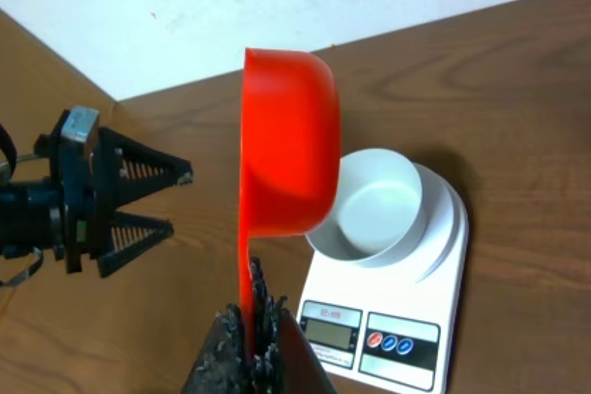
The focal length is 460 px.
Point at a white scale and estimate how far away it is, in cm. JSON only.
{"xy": [376, 311], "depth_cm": 43.2}
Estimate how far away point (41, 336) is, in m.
0.804
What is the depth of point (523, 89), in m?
0.476
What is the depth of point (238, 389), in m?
0.067
